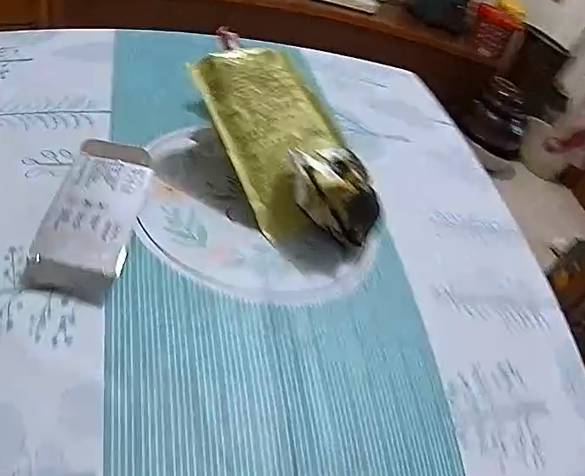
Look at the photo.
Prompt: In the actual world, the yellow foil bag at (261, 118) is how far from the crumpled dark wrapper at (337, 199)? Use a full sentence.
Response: The yellow foil bag at (261, 118) and the crumpled dark wrapper at (337, 199) are 0.090 meters apart.

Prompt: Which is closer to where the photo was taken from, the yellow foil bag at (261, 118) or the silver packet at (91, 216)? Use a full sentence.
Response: When the yellow foil bag at (261, 118) and the silver packet at (91, 216) are compared by distance to the camera, the closer is the silver packet.

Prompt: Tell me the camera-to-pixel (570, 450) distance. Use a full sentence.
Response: The range from the camera to pixel (570, 450) is 0.358 meters.

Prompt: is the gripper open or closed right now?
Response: Can't tell, no gripper in view.

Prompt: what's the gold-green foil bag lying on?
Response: It's lying across a round patterned plate or mat on the table.

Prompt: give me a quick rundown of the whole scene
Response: A table with a white leaf-print cover and a teal striped band down the middle. A gold-green foil bag and a crumpled black, white and yellow item lie over a round patterned piece, with a silvery-white box-like pack off to the left. Some shelves and household clutter are blurred in the background.

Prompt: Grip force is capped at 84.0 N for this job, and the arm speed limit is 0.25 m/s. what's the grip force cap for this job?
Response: The grip force cap is 84.0 N.

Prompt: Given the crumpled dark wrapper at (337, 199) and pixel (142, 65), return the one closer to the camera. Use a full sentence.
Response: Of the crumpled dark wrapper at (337, 199) and pixel (142, 65), nearest the camera position is the crumpled dark wrapper at (337, 199).

